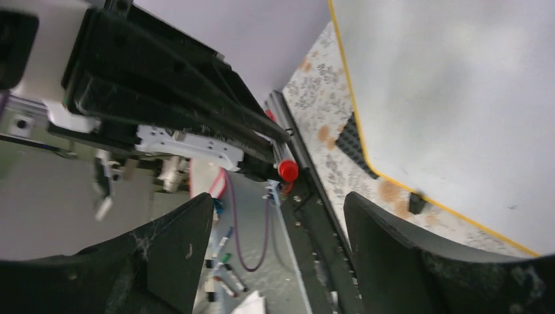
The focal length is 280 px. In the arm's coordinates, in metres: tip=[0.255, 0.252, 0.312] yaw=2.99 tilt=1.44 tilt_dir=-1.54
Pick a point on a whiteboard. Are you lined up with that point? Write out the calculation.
Whiteboard: at (449, 60)
Going straight down, the gripper lands at: (516, 249)
Error right in the picture ≈ 0.054 m, after correcting for the viewing angle (in raw pixels, the point is left of the landing spot)
Error up in the picture ≈ 0.134 m
Picture right, in the arm's axes = (cos(yaw), sin(yaw)) = (cos(2.99), sin(2.99)) = (-0.989, 0.151)
Picture up, in the arm's axes = (-sin(yaw), cos(yaw)) = (-0.151, -0.989)
Move = error right × picture right + error up × picture up = 0.054 × (-0.989, 0.151) + 0.134 × (-0.151, -0.989) = (-0.074, -0.124) m
Goal = tip + move = (0.255, 0.252) + (-0.074, -0.124) = (0.181, 0.128) m
Distance to move = √((-0.074)² + (-0.124)²) = 0.144 m
Lined up (within 0.02 m)? 0.144 ≥ 0.02, so no
